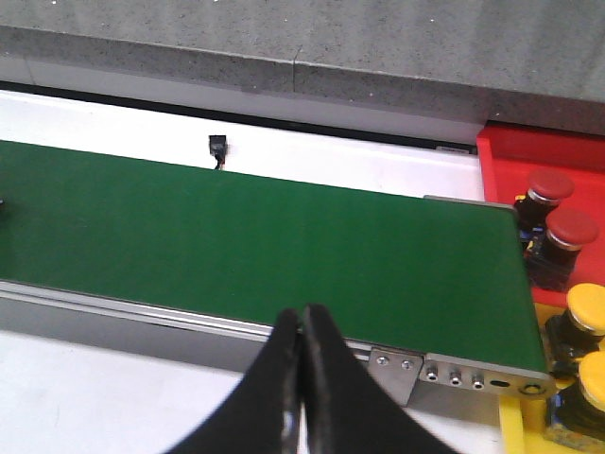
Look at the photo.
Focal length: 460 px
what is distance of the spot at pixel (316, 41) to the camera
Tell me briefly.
55.4cm from the camera.
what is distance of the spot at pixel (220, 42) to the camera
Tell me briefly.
54.5cm from the camera.
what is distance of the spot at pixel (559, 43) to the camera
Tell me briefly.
56.3cm from the camera.
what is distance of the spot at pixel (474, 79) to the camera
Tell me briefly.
49.7cm from the camera.
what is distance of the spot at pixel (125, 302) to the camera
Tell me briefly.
31.9cm from the camera.
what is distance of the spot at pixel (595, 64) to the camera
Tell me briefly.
52.7cm from the camera.
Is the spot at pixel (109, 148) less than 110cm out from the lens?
yes
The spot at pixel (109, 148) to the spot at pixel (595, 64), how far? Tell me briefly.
I'd say 56.5cm.
